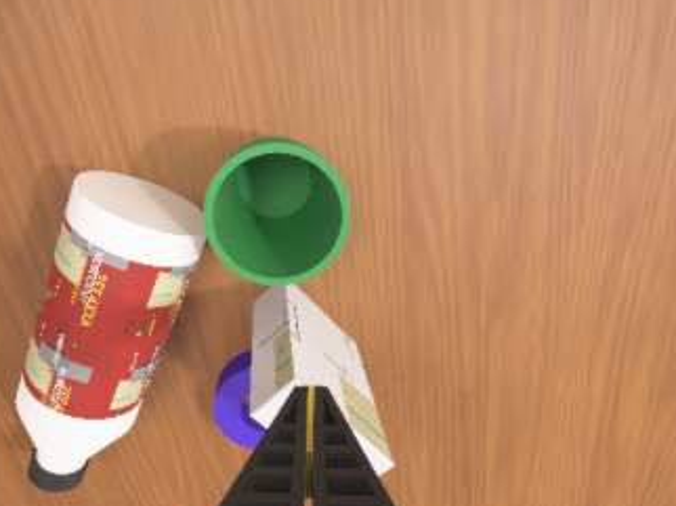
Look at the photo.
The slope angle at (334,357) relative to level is 90 degrees.
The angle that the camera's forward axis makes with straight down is 23 degrees.
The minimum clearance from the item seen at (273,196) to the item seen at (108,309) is 0.7 centimetres.
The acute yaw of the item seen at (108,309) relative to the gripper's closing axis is 66 degrees.
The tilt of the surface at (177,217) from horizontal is 90 degrees.
